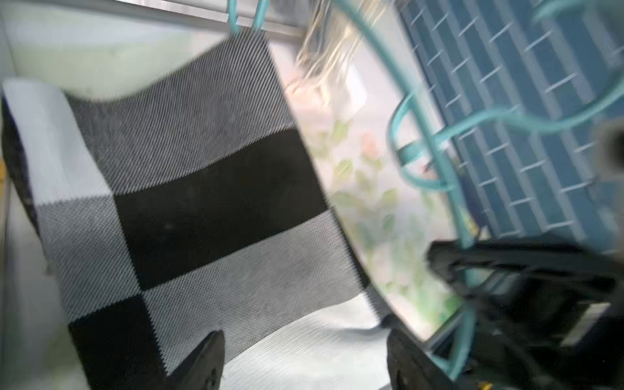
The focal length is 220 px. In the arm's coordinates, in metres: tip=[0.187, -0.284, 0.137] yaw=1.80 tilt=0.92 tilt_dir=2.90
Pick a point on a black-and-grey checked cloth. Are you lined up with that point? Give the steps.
Black-and-grey checked cloth: pixel (191, 234)
Going straight down, the gripper lands at: (237, 310)
Offset right in the picture: about -0.043 m
Offset up in the picture: about 0.057 m
Picture right, in the arm's axes = (cos(yaw), sin(yaw)) = (cos(1.80), sin(1.80)) = (-0.227, 0.974)
Picture up, in the arm's axes = (-sin(yaw), cos(yaw)) = (-0.974, -0.227)
Move = offset right * picture right + offset up * picture up = -0.043 * (-0.227, 0.974) + 0.057 * (-0.974, -0.227) = (-0.046, -0.055) m
New position = tip + move = (0.187, -0.284) + (-0.046, -0.055) = (0.141, -0.339) m
Length of the move = sqrt((-0.046)^2 + (-0.055)^2) = 0.072 m
Lined up (within 0.02 m)? 0.072 >= 0.02, so no
